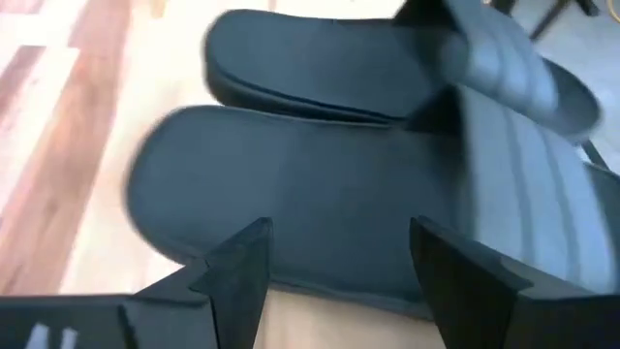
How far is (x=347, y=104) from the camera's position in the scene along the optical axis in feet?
0.55

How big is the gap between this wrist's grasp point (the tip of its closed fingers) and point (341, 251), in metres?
0.03

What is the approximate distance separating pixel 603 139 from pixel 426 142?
206.5 centimetres

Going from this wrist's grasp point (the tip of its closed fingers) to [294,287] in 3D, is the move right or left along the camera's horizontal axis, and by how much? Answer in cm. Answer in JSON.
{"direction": "left", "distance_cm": 1.9}

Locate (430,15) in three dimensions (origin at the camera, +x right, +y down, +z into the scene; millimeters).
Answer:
(75, -104, 204)

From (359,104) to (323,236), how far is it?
7.5cm

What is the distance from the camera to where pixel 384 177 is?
148 millimetres

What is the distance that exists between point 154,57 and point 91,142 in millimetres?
94

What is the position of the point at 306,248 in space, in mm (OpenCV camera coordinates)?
(-4, 30, 129)

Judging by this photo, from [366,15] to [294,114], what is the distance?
231mm

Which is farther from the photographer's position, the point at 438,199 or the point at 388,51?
the point at 388,51

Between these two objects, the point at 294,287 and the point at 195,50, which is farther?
the point at 195,50

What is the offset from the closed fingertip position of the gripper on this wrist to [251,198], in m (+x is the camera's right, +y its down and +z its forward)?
(-0.038, -0.009, 0.025)

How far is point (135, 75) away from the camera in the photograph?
25.1cm

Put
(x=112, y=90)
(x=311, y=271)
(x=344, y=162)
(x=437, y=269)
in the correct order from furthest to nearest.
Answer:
(x=112, y=90), (x=344, y=162), (x=311, y=271), (x=437, y=269)

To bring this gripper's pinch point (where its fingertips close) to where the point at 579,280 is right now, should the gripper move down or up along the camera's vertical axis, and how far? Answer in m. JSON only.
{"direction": "down", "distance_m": 0.019}

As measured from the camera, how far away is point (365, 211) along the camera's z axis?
14.0cm

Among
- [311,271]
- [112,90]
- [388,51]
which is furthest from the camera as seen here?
[112,90]

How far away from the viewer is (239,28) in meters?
0.18

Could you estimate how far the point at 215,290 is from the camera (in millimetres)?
60

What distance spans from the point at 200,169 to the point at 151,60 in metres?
0.18

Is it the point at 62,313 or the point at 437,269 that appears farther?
the point at 437,269

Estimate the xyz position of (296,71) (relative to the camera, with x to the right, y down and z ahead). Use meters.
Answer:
(-0.011, -0.057, 0.170)

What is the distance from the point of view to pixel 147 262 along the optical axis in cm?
17.9

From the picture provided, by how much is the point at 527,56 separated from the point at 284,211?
0.488ft

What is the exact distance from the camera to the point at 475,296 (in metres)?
0.07

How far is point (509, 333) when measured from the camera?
2.36 inches
